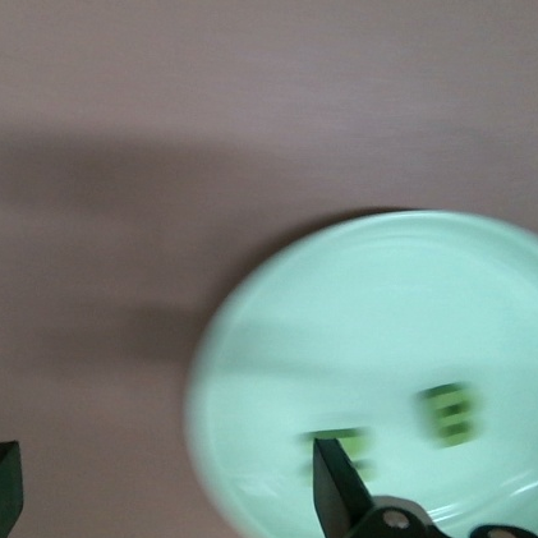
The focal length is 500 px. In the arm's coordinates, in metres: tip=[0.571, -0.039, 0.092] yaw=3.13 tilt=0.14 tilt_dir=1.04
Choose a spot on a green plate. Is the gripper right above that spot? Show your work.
Green plate: at (433, 339)
Where the gripper would land: (190, 339)
Error right in the image ≈ 0.122 m
Error up in the image ≈ 0.003 m
Image right, in the arm's axes = (cos(yaw), sin(yaw)) = (cos(3.13), sin(3.13)) = (-1.000, 0.012)
Image up, in the arm's axes = (-sin(yaw), cos(yaw)) = (-0.012, -1.000)
Move = error right × image right + error up × image up = 0.122 × (-1.000, 0.012) + 0.003 × (-0.012, -1.000) = (-0.122, -0.002) m
Target = tip + move = (0.571, -0.039) + (-0.122, -0.002) = (0.449, -0.041) m
Distance to move = √((-0.122)² + (-0.002)²) = 0.122 m
Lined up (within 0.02 m)? 0.122 ≥ 0.02, so no
